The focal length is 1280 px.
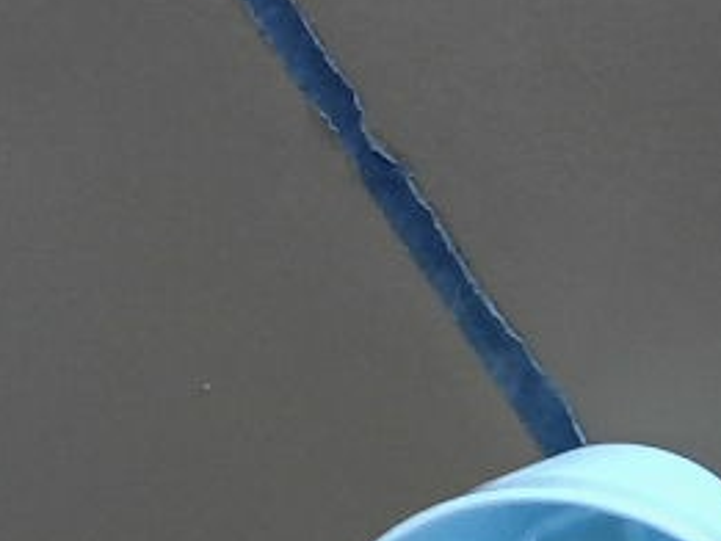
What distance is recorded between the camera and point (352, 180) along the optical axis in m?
0.262

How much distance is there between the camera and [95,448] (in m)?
0.285

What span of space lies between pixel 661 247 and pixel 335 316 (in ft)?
0.222

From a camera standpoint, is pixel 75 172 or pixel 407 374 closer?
pixel 407 374

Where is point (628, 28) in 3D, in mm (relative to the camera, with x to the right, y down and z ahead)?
(51, -46, 243)

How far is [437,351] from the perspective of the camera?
0.259m

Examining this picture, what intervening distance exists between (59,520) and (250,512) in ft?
0.154

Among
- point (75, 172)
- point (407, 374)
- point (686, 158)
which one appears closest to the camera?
point (686, 158)

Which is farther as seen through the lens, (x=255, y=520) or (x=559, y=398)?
(x=255, y=520)

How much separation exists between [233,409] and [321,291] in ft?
0.108

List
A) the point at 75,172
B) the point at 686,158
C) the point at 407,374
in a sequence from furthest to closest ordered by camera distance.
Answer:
the point at 75,172 > the point at 407,374 > the point at 686,158

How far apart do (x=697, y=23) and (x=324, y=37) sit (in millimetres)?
74

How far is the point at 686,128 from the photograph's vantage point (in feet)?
0.789

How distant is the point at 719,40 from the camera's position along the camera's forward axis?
238mm

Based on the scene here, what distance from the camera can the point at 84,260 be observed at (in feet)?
0.927

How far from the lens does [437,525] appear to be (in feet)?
0.581

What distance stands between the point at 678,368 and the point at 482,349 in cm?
3.8

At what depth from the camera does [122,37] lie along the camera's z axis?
276 millimetres

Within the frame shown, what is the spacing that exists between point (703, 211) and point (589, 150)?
0.080ft

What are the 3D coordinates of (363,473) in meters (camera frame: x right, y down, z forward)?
(0.001, 0.042, 0.266)

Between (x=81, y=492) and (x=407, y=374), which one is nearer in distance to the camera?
(x=407, y=374)

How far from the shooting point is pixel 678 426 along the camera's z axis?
0.803 ft

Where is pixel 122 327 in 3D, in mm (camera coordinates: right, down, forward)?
(-52, 12, 281)
